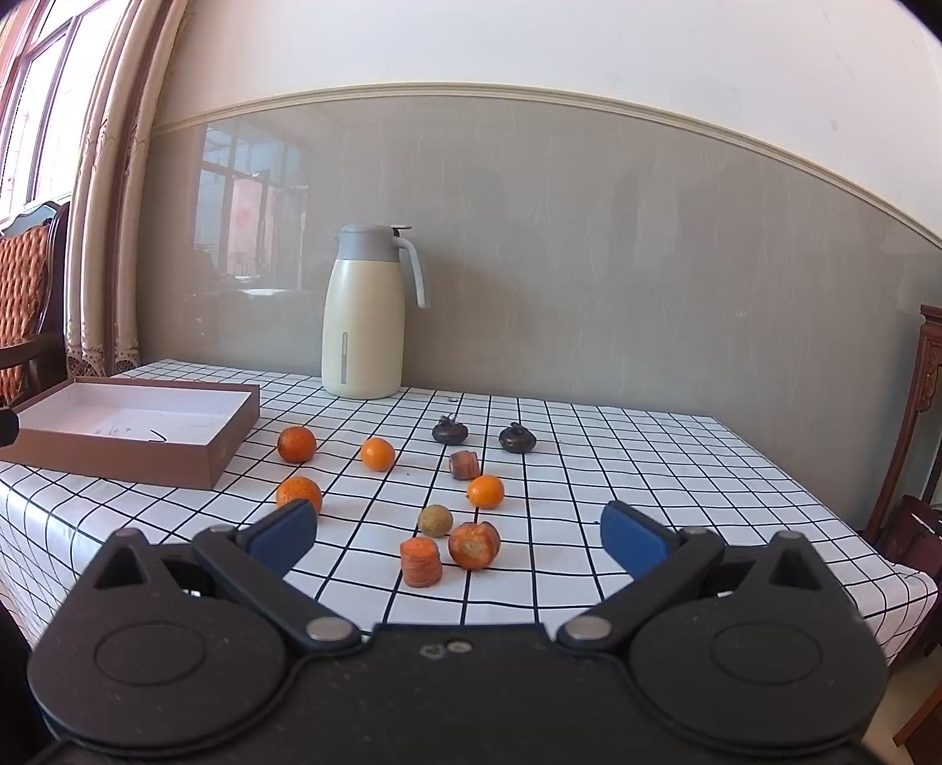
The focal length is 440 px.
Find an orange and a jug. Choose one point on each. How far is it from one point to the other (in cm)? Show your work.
Orange: at (486, 492), depth ≈ 38.6 cm
Jug: at (364, 312), depth ≈ 64.5 cm
Offset in the image plane ≈ 27.2 cm
Depth offset = 64.5 − 38.6 = 25.9 cm
Straight-line distance = √(offset in the image plane² + depth offset²) = √(27.2² + 25.9²) = 37.6 cm
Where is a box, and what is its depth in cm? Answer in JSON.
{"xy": [109, 439], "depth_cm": 32.6}
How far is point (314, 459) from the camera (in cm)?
46.2
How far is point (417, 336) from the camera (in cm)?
78.1
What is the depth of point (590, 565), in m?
0.315
